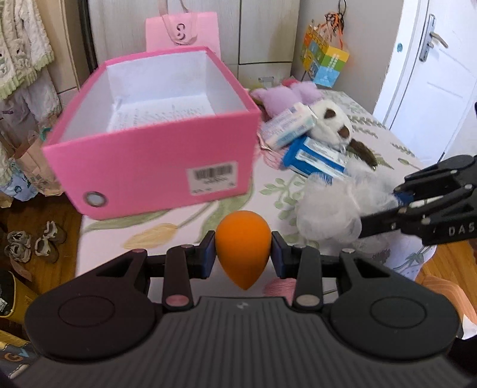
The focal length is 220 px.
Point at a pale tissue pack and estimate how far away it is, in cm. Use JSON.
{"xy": [286, 128], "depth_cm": 29.9}
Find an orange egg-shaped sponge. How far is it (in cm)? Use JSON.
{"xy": [243, 245], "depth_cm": 12.8}
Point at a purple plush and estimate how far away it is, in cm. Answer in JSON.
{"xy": [286, 95], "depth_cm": 33.1}
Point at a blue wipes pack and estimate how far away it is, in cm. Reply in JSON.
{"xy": [313, 160], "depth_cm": 27.4}
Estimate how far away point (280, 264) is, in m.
0.100
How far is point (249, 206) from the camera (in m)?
0.248
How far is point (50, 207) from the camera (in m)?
0.949
